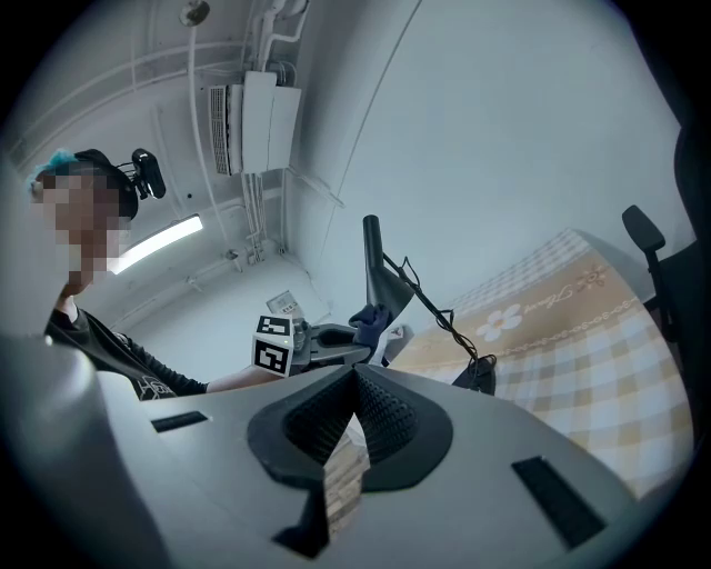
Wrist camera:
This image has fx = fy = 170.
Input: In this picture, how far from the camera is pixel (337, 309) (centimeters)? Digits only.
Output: 278
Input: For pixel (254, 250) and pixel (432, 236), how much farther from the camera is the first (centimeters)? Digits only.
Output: 156
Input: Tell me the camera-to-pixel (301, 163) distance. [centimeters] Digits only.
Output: 178
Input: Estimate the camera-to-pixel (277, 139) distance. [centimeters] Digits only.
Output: 126
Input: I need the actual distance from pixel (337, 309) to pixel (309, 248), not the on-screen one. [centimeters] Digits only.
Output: 109
